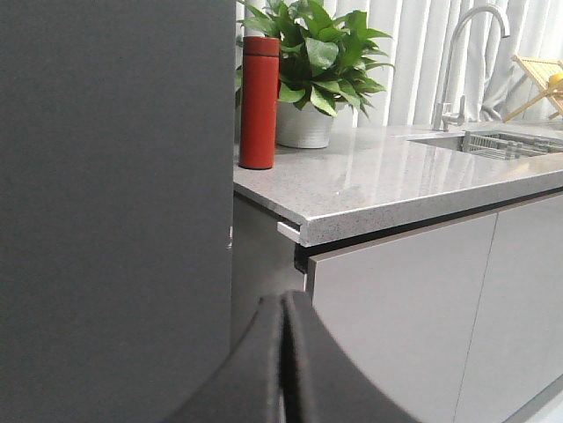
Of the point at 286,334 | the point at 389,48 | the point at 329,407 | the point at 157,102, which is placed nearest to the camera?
the point at 329,407

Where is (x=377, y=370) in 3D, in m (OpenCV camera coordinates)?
(0.170, 0.308, 0.795)

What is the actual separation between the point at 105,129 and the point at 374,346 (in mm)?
594

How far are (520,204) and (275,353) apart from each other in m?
0.993

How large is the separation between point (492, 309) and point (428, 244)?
0.345m

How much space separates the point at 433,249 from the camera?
0.781 m

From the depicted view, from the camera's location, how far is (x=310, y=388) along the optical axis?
71mm

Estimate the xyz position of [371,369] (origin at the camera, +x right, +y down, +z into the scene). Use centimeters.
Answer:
(15.7, 30.2, 78.3)

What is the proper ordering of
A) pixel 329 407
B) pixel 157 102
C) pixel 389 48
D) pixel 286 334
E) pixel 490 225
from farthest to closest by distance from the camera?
pixel 389 48
pixel 490 225
pixel 157 102
pixel 286 334
pixel 329 407

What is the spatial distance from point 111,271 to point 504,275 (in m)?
0.867

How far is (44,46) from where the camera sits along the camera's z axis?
331mm

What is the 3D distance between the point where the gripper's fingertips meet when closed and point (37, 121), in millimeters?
311

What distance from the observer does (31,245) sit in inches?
14.23

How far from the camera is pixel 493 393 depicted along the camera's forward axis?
3.652 ft

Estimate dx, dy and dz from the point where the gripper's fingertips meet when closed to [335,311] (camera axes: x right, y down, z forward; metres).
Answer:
(0.078, 0.137, 0.553)

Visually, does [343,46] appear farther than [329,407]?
Yes

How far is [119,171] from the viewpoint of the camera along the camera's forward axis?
38.9cm

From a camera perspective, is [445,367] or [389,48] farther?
[389,48]

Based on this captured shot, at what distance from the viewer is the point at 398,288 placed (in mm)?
756

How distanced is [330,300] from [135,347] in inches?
11.90

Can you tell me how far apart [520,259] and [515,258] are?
21 mm

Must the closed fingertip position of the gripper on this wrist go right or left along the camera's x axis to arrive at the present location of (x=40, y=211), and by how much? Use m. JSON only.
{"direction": "left", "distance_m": 0.202}

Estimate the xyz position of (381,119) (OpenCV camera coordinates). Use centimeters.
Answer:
(35.6, -30.6, 159.5)

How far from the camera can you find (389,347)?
796mm

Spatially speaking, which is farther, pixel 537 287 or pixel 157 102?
pixel 537 287

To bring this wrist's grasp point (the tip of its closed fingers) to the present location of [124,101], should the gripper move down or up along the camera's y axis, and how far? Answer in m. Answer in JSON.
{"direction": "up", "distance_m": 0.119}

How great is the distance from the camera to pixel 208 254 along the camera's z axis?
467 mm
